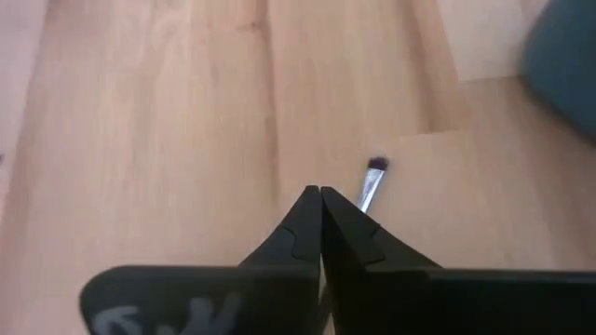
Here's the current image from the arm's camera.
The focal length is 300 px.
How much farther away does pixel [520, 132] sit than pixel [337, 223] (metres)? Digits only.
0.06

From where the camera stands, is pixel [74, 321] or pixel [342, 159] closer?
pixel [74, 321]

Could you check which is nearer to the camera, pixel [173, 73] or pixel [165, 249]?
pixel [165, 249]

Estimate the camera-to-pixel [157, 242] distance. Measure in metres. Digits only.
0.14

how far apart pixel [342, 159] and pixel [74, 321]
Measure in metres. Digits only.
0.12

